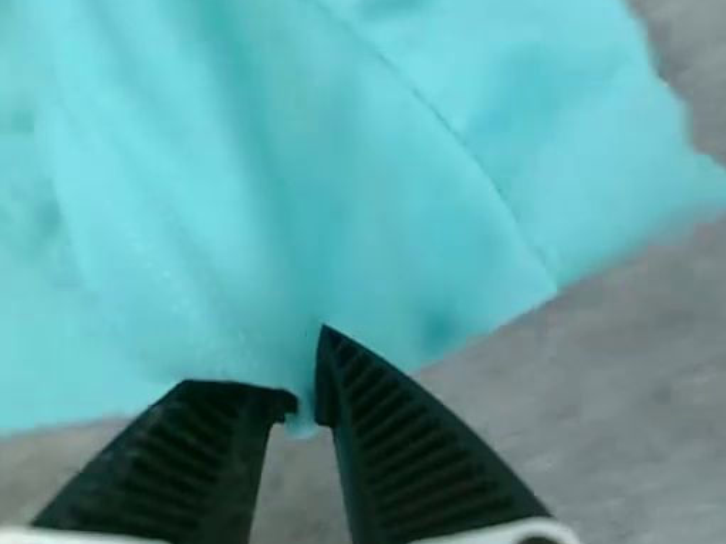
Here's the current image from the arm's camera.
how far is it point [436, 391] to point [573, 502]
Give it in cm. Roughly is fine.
~8 cm
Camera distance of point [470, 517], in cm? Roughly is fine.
~9 cm
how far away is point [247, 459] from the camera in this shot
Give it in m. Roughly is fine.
~0.10 m
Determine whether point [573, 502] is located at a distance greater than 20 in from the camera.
no
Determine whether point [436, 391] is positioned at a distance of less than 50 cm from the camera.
yes
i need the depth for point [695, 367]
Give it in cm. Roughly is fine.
~24 cm
